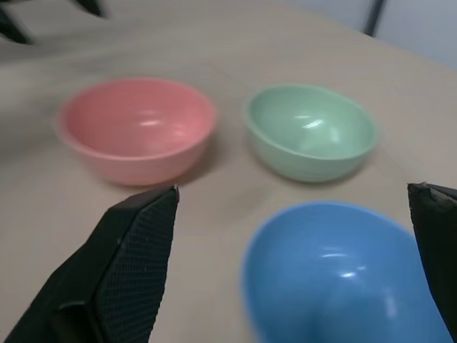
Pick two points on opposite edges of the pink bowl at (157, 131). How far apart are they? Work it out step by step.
True size ≈ 11.9 cm
Edges: (57, 131), (211, 131)
Apparent size = 211 - 57 = 154 px
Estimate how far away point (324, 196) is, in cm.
32.2
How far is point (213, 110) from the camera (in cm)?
31.9
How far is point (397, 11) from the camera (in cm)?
85.5
